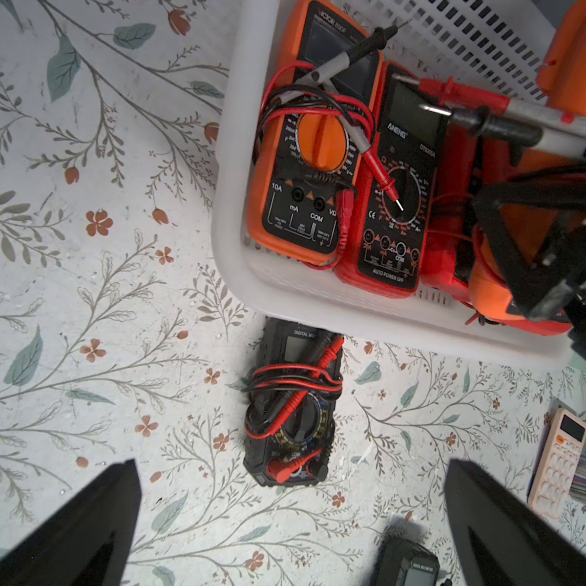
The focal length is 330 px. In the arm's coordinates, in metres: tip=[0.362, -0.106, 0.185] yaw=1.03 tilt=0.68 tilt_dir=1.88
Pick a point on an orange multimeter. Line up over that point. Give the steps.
Orange multimeter: at (309, 153)
Spot straight below the gripper: (180, 371)
Error right in the image ~ 0.081 m
Error up in the image ~ 0.150 m
Image right, in the arm's axes = (cos(yaw), sin(yaw)) = (cos(1.03), sin(1.03)) = (0.515, 0.857)
Image up, in the arm's axes = (-sin(yaw), cos(yaw)) = (-0.857, 0.515)
Move = error right * image right + error up * image up = 0.081 * (0.515, 0.857) + 0.150 * (-0.857, 0.515) = (-0.087, 0.147) m
Goal = tip + move = (0.362, -0.106) + (-0.087, 0.147) = (0.275, 0.041) m
Length of the move = sqrt((-0.087)**2 + 0.147**2) = 0.171 m
Lined up before moving (within 0.02 m)? 0.171 >= 0.02, so no
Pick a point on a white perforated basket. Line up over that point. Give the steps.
White perforated basket: at (481, 41)
Spot straight below the gripper: (180, 371)
Error right in the image ~ 0.231 m
Error up in the image ~ 0.256 m
Image right, in the arm's axes = (cos(yaw), sin(yaw)) = (cos(1.03), sin(1.03)) = (0.515, 0.857)
Image up, in the arm's axes = (-sin(yaw), cos(yaw)) = (-0.857, 0.515)
Move = error right * image right + error up * image up = 0.231 * (0.515, 0.857) + 0.256 * (-0.857, 0.515) = (-0.100, 0.330) m
Goal = tip + move = (0.362, -0.106) + (-0.100, 0.330) = (0.262, 0.224) m
Length of the move = sqrt((-0.100)**2 + 0.330**2) = 0.345 m
Lined up before moving (within 0.02 m)? 0.345 >= 0.02, so no
